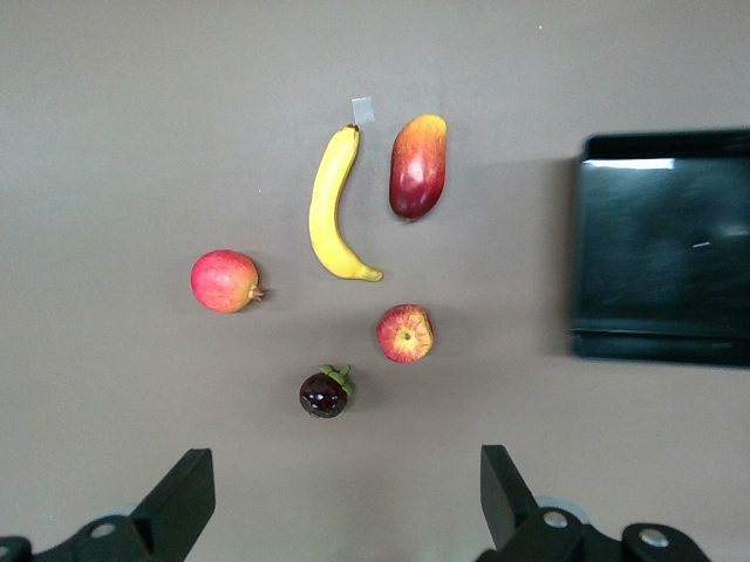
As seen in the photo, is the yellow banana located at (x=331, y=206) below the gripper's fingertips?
no
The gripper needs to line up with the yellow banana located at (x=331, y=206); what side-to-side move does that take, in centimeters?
left by 4.7 cm
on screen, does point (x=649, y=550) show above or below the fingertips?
below
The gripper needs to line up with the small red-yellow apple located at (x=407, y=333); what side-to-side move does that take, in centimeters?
right by 4.3 cm
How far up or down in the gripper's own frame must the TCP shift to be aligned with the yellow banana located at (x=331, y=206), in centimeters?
up by 12.3 cm
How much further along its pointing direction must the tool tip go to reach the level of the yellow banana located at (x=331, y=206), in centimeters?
38.9 cm
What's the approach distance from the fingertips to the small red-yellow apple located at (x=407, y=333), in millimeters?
370 mm
